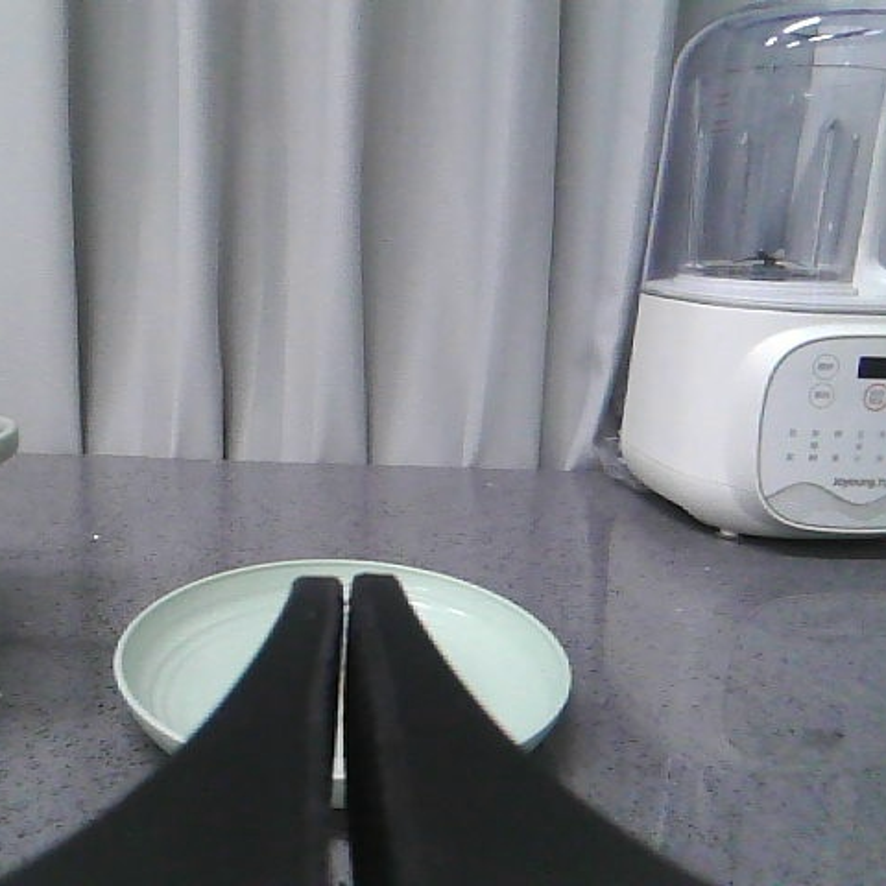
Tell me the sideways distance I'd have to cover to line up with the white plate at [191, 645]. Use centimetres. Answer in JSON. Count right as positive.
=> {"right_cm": -7.3}
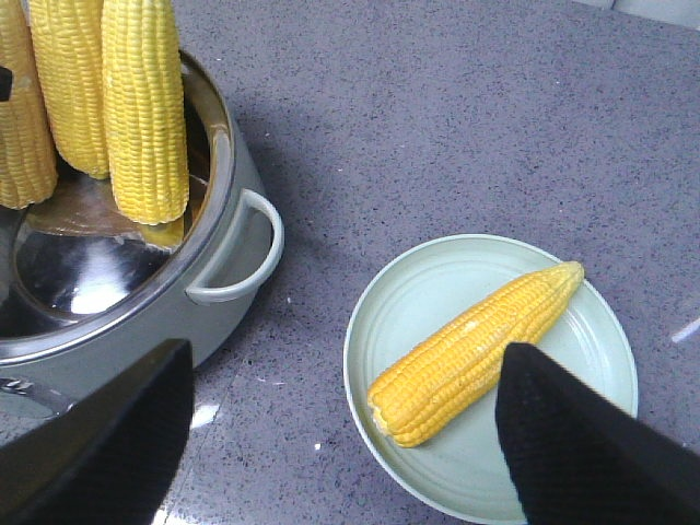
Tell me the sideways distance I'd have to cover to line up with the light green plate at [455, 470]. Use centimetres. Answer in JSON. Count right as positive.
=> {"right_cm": 7.0}
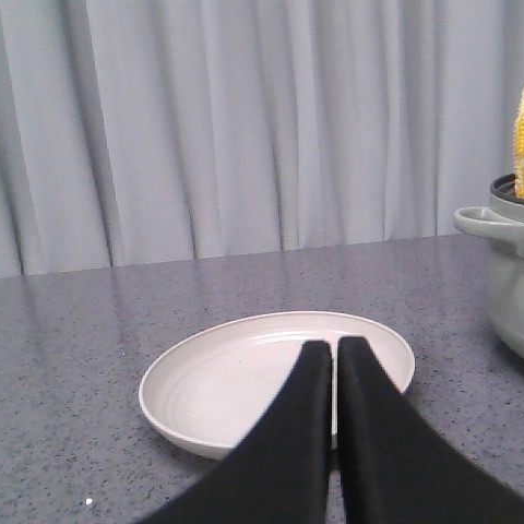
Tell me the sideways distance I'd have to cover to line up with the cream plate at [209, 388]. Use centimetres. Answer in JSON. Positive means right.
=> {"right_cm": -8.6}
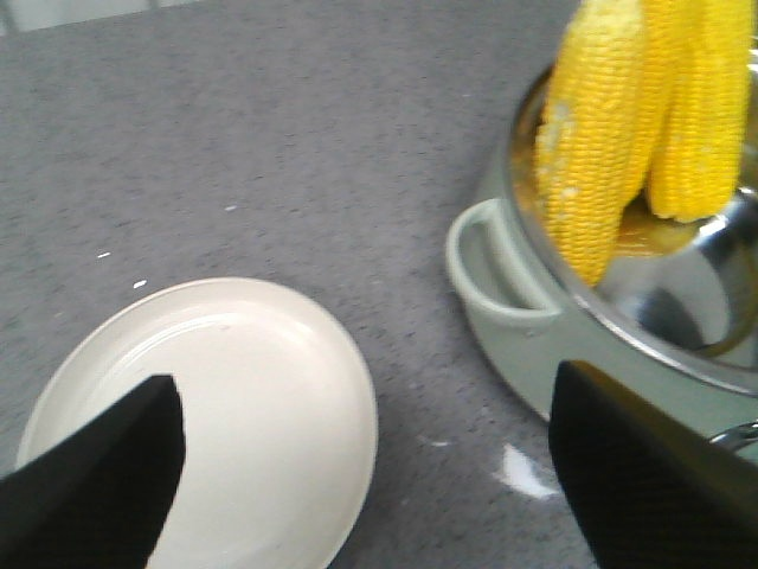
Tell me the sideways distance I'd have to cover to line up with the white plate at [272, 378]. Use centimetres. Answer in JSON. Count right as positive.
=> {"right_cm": -5.4}
